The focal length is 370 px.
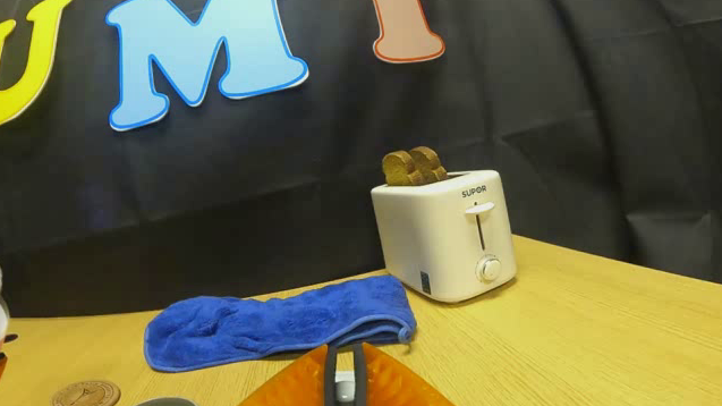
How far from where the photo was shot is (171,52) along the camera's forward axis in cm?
57.4

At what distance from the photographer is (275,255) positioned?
2.090 ft

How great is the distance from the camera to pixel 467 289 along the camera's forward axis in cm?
41.9

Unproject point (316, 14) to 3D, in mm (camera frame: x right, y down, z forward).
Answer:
(-84, -428, 637)

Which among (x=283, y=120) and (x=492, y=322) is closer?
(x=492, y=322)

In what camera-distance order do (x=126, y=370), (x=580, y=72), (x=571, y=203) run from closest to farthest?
(x=126, y=370)
(x=580, y=72)
(x=571, y=203)

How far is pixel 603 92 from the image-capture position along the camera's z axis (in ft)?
1.722

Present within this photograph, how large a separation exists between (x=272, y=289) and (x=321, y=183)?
0.787ft

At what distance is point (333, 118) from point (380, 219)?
0.226 m

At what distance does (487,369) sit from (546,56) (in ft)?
2.131

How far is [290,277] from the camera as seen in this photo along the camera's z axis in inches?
25.40

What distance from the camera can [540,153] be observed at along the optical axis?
67.0 cm

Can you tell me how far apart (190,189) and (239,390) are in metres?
0.422

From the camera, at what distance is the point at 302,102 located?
63.5 centimetres

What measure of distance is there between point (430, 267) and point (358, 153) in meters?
0.310

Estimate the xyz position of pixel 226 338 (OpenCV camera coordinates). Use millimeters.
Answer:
(-165, 193, 403)

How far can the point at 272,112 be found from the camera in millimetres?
624

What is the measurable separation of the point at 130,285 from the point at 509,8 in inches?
39.91

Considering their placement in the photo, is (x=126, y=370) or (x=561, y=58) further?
(x=561, y=58)

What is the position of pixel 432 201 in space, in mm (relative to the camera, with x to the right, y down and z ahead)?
(83, -2, 416)

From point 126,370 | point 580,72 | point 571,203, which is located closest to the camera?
point 126,370

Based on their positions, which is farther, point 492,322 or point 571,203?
point 571,203

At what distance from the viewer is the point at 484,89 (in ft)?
2.368
